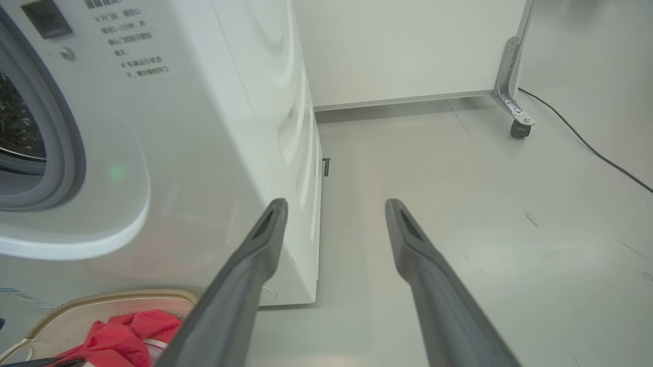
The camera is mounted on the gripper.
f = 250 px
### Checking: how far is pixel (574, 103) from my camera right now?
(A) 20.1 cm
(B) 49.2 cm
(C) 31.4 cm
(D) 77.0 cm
(D)

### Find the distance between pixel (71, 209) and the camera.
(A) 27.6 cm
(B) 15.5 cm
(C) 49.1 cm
(A)

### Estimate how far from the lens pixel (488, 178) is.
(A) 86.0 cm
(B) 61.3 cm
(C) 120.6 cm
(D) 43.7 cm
(B)

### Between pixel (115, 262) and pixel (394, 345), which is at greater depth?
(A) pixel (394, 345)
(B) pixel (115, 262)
(A)

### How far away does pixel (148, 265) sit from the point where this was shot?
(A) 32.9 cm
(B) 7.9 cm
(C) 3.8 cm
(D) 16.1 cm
(A)

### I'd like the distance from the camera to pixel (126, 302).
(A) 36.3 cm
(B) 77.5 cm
(A)

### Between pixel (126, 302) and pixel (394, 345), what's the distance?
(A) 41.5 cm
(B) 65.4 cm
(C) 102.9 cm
(A)

